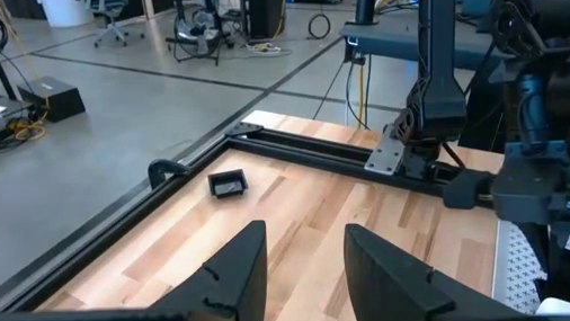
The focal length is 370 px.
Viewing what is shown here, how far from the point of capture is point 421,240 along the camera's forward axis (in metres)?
0.508

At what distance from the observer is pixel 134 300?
1.429 ft

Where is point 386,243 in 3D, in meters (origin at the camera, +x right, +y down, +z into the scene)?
(0.025, 0.020, 0.089)

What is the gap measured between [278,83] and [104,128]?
152.7 cm

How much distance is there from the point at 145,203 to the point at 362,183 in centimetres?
36.0

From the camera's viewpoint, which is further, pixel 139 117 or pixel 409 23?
pixel 139 117

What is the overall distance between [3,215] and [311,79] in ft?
8.328

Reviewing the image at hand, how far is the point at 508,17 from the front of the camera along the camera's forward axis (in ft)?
1.120

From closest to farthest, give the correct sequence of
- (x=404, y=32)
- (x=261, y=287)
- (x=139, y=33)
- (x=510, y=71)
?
(x=261, y=287), (x=510, y=71), (x=404, y=32), (x=139, y=33)

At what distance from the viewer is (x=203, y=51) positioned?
408.1 centimetres

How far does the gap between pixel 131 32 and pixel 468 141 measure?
5.109 metres

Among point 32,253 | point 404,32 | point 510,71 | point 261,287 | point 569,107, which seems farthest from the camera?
point 32,253

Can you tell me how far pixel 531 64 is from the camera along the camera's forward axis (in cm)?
32.9

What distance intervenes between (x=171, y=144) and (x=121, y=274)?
6.948 feet

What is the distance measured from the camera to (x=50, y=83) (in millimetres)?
2995

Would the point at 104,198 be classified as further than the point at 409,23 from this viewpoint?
Yes

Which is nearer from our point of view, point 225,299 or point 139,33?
point 225,299

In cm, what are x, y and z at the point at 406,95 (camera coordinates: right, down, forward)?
(97.8, -52.7, 299.4)

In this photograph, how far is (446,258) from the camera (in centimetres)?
47.8

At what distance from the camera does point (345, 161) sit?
0.668 m

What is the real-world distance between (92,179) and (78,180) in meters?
0.096

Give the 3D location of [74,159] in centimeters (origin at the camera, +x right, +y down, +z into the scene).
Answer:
(-140.3, -0.7, 238.8)

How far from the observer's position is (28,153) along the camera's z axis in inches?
97.25
